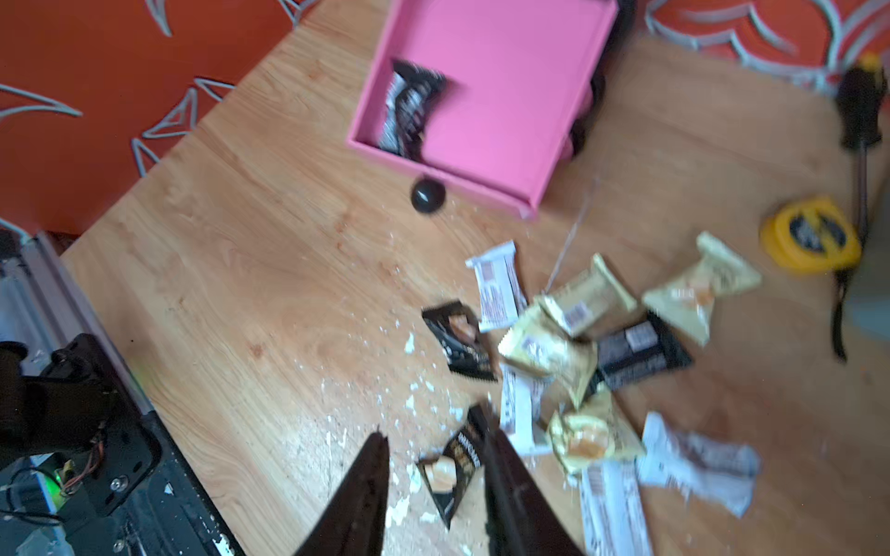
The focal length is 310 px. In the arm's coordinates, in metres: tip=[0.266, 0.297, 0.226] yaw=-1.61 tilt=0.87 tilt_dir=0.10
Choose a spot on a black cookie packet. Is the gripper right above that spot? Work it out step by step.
Black cookie packet: pixel (465, 445)
Going straight down, the gripper lands at: (472, 424)
Offset right in the image ≈ -0.005 m
Offset up in the image ≈ -0.014 m
Image right, in the arm's axes = (cos(yaw), sin(yaw)) = (cos(-1.61), sin(-1.61)) = (-0.039, -0.999)
Image up, in the arm's axes = (-sin(yaw), cos(yaw)) = (0.999, -0.039)
Move = offset right × image right + offset up × image up = -0.005 × (-0.039, -0.999) + (-0.014) × (0.999, -0.039) = (-0.014, 0.006) m
New position = tip + move = (0.266, 0.297) + (-0.014, 0.006) = (0.252, 0.303) m
Length of the move = √((-0.014)² + 0.006²) = 0.015 m
Lined up (within 0.02 m)? 0.015 < 0.02, so yes
